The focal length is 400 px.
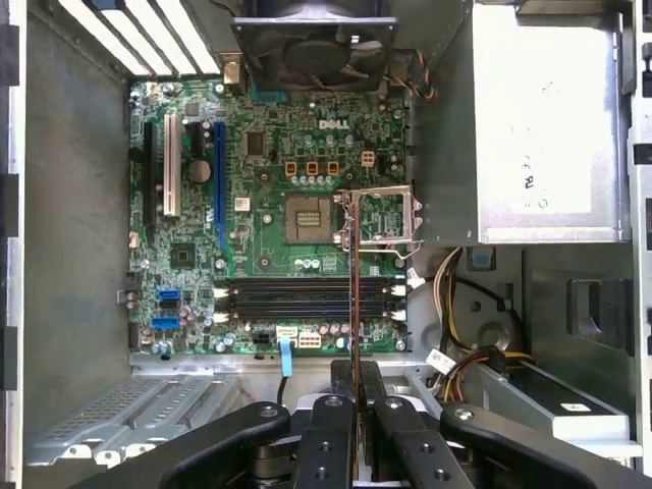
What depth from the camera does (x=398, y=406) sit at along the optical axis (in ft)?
0.371

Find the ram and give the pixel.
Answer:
(354, 276)

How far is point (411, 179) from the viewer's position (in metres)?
0.365

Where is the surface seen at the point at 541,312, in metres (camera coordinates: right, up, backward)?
(0.177, -0.052, -0.331)

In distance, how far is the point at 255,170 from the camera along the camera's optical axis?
354mm

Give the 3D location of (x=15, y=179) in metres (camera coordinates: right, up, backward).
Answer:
(-0.158, 0.035, -0.202)

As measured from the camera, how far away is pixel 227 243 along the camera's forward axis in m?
0.353

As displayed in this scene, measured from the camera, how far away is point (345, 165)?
354mm

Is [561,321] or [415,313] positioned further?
[415,313]

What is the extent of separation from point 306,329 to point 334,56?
0.215 metres

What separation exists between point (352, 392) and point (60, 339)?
0.231 m

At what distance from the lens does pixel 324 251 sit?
13.93 inches

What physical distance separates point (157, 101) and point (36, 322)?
209mm

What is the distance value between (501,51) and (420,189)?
0.450 feet

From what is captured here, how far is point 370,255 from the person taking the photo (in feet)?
1.159

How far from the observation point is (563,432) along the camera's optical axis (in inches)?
8.24

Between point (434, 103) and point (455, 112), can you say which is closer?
point (455, 112)

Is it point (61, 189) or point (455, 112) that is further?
point (61, 189)
